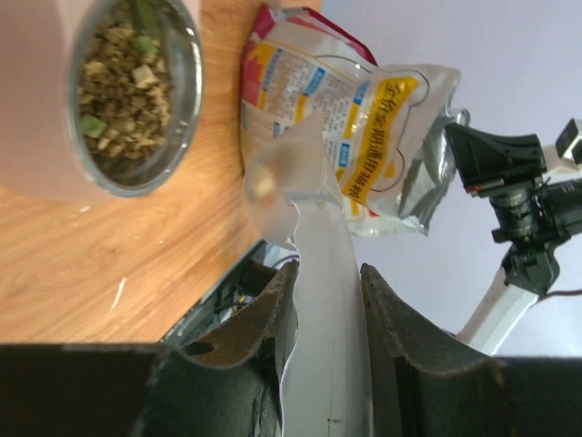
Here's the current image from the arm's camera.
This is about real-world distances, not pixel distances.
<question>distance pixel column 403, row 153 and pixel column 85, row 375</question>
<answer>39.2 cm.</answer>
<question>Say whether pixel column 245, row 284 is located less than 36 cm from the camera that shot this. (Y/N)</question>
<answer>N.</answer>
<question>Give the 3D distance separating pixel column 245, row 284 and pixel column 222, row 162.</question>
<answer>27.0 cm.</answer>
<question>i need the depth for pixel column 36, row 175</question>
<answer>23.3 cm.</answer>
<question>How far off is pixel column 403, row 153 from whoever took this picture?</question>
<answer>39.4 cm.</answer>
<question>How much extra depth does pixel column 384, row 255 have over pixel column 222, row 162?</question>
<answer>44.9 cm.</answer>
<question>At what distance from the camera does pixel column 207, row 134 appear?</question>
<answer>46.9 cm.</answer>
